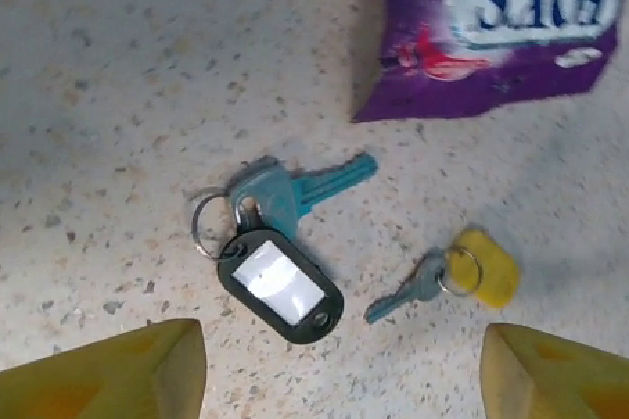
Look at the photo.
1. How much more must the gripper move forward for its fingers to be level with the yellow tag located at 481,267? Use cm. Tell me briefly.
About 9.6 centimeters.
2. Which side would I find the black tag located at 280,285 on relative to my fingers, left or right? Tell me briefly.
Left.
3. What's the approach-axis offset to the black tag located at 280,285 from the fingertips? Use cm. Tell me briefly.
5.4 centimeters more.
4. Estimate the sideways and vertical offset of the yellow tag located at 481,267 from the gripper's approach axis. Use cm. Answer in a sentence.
You'd move 5.2 centimeters to the right and 5.9 centimeters down.
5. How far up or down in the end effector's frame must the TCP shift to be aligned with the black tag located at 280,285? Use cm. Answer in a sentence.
The TCP, moving up or down in the tool frame to center on the black tag located at 280,285, needs to go 3.2 centimeters down.
